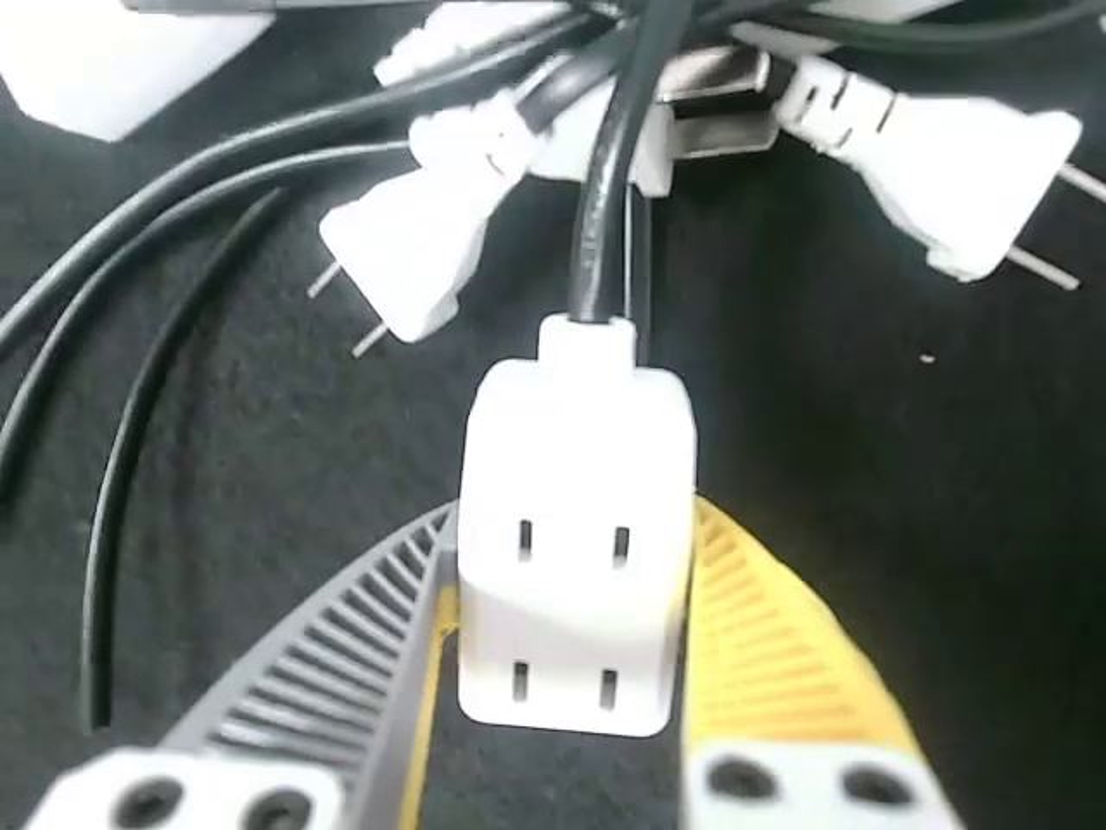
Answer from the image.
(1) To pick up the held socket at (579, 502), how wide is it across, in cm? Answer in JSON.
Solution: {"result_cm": 3.1}
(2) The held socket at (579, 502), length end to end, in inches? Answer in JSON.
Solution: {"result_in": 2.3}
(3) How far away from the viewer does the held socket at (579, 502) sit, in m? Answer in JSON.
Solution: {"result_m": 0.103}
